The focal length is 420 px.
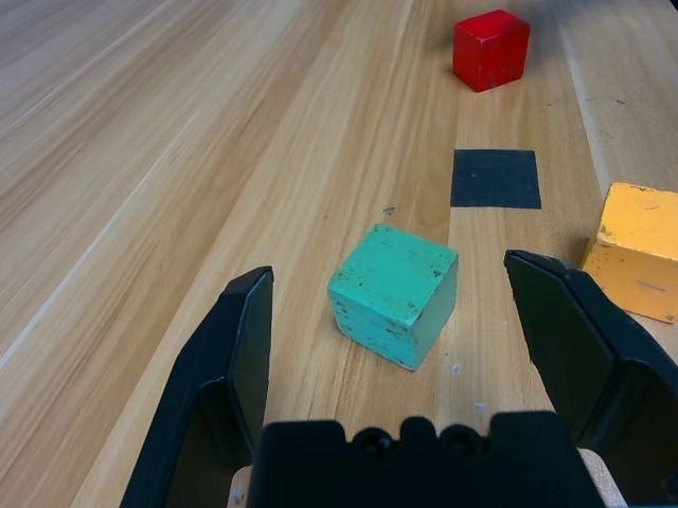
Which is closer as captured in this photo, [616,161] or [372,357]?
[372,357]

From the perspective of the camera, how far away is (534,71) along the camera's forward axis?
0.33 m

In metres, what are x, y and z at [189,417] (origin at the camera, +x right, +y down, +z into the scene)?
(-0.025, 0.027, 0.069)

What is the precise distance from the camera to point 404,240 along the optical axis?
0.621 ft

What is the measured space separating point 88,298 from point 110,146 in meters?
0.16

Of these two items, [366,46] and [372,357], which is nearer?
[372,357]

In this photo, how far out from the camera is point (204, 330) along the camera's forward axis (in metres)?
0.09

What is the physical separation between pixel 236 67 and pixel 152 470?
0.42 meters

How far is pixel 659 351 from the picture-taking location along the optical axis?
0.243 ft

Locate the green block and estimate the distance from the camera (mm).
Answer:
(395, 294), 171 mm

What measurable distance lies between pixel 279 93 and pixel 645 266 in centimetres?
30.3

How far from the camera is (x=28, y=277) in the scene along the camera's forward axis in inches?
10.35

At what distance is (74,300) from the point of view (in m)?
0.24

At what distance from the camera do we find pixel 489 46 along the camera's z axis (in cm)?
29.3

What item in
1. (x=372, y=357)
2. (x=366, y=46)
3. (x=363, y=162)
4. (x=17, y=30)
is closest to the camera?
(x=372, y=357)

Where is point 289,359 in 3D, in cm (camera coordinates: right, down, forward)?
(-2.4, 5.0, 20.1)

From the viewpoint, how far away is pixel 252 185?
0.29 meters

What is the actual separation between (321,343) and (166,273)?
10.9 cm
